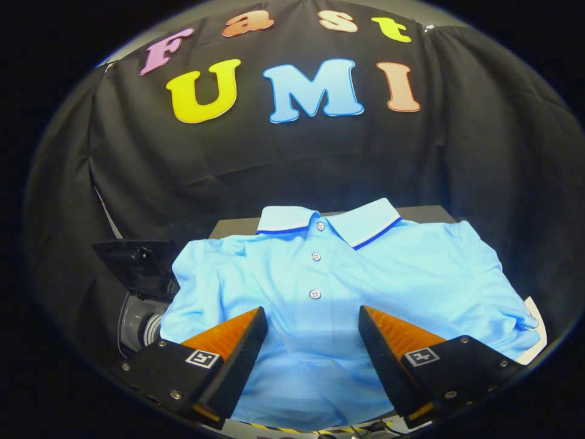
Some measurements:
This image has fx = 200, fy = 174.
**Question:** collar visible? Write 1 for yes and 0 for no.
**Answer:** 1

**Question:** Locate the light blue polo shirt with one point.
**Answer:** column 342, row 286

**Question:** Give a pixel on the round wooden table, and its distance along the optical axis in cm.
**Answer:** This image doesn't seem to have a round wooden table in it.

